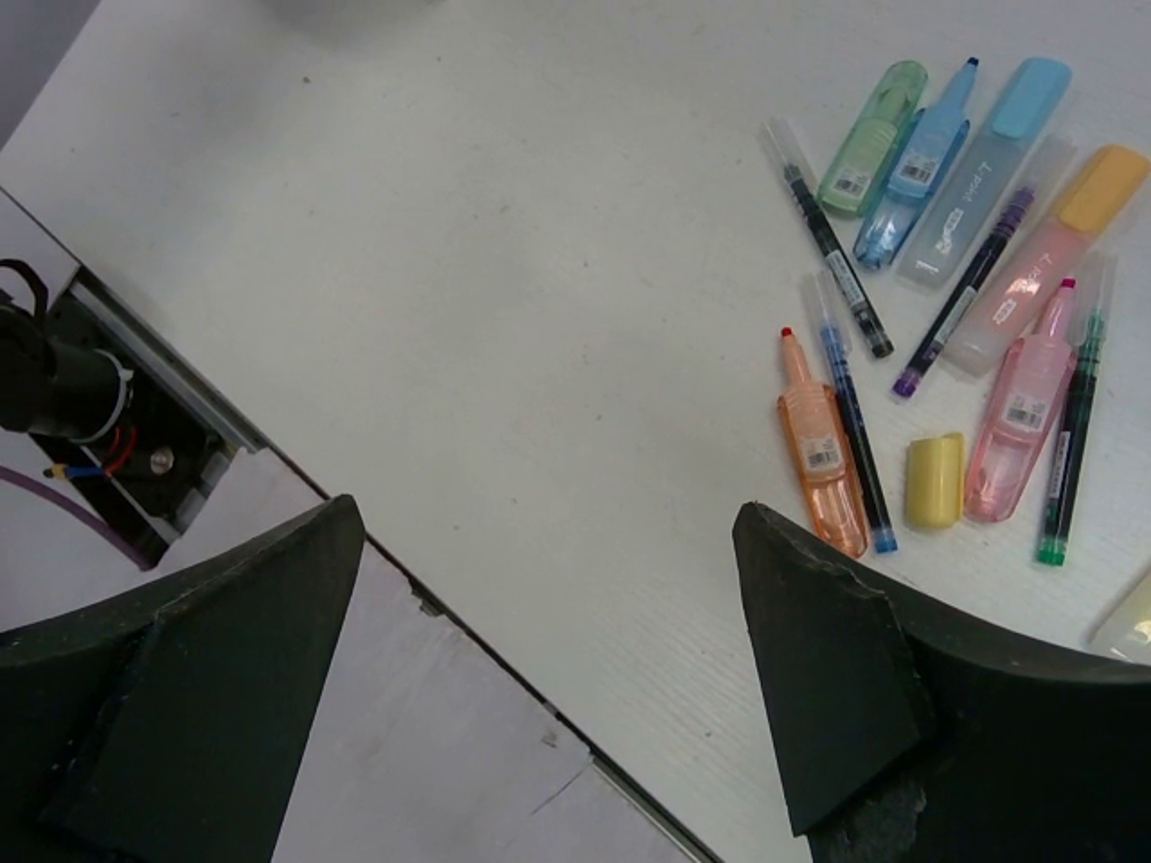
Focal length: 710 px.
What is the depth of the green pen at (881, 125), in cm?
37.4
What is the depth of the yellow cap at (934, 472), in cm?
31.5
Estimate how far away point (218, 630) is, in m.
0.09
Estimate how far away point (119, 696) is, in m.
0.07
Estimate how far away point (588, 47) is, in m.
0.43
